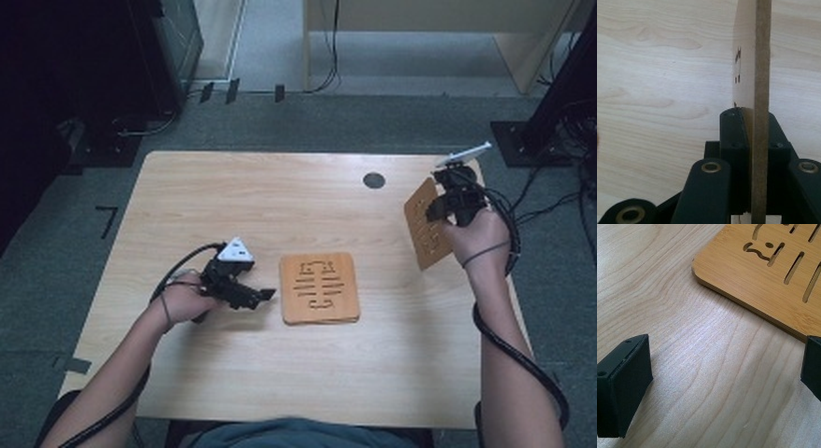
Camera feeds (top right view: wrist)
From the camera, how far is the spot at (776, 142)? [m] Approximately 0.080 m.
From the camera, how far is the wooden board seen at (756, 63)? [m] Approximately 0.066 m.
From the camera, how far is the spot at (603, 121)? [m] Approximately 0.235 m.
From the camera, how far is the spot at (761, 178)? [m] Approximately 0.069 m.
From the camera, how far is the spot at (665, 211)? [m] Approximately 0.066 m.
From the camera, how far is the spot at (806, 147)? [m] Approximately 0.203 m.
